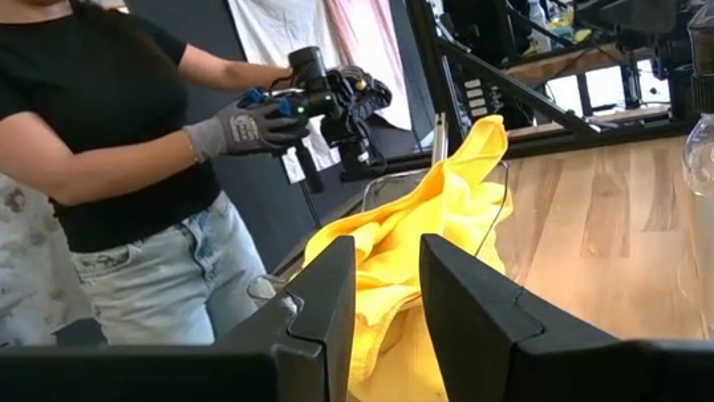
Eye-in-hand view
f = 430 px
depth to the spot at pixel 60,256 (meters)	1.90
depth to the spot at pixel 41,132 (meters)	0.67
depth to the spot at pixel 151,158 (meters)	0.71
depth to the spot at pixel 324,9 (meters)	3.35
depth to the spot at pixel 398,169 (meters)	0.91
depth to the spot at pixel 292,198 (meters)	3.13
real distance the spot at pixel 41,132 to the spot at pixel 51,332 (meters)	1.43
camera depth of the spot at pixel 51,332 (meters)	1.73
